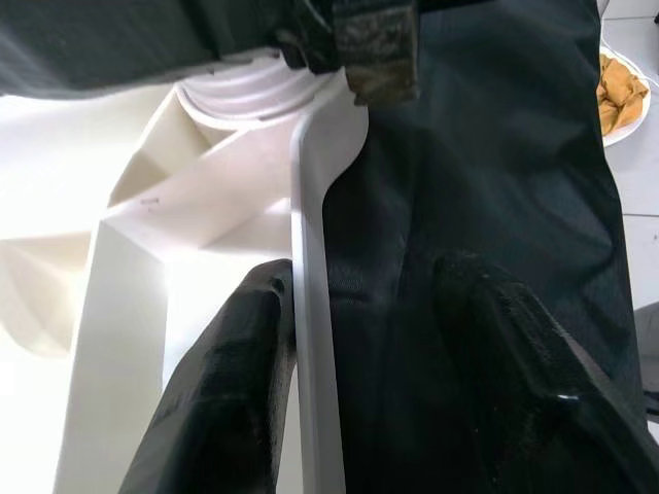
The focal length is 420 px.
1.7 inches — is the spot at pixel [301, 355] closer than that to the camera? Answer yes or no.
no
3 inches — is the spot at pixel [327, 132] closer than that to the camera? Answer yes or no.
no
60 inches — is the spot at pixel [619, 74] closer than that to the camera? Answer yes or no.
yes
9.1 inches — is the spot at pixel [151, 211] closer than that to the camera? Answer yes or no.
yes
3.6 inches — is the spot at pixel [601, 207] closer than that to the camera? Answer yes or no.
no
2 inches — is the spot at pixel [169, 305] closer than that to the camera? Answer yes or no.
no
